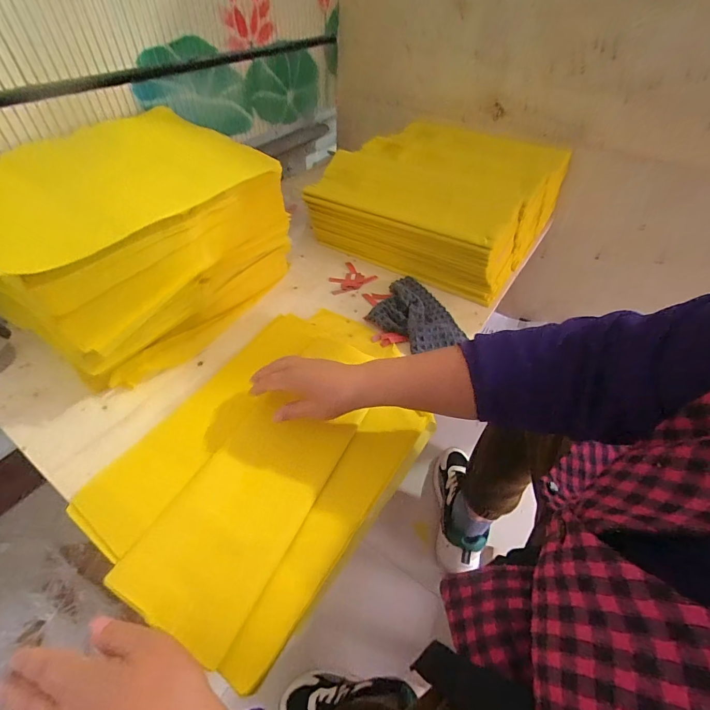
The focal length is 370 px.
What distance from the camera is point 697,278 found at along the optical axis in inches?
32.63

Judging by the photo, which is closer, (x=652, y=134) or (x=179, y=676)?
(x=179, y=676)

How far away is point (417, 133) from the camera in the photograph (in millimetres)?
807

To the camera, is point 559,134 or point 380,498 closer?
point 380,498

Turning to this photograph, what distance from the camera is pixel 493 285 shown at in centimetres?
62.6

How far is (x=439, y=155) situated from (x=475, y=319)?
372 mm

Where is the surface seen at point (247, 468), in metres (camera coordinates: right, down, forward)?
(-0.119, 0.125, 0.405)

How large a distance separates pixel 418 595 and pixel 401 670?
0.12m

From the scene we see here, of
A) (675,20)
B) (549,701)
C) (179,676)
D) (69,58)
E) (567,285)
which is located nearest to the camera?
(549,701)

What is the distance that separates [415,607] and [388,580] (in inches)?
2.56

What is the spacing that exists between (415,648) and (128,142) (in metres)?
0.97

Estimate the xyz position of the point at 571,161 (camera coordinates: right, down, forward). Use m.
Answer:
(0.463, -0.415, 0.787)

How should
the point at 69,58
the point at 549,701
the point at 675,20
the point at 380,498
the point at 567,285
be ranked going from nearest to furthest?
the point at 549,701
the point at 380,498
the point at 69,58
the point at 675,20
the point at 567,285

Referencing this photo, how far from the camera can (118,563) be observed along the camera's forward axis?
34.7cm

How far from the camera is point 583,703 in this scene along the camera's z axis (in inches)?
7.60

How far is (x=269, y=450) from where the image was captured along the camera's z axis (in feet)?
1.37

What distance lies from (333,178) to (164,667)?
2.302ft

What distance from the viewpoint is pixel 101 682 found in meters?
0.23

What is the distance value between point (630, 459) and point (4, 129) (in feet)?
2.63

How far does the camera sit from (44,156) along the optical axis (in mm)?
529

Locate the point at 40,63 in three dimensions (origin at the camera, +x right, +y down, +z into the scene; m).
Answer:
(-0.423, -0.392, 0.494)

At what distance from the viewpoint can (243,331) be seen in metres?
0.59

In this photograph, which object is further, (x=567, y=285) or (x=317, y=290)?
(x=567, y=285)
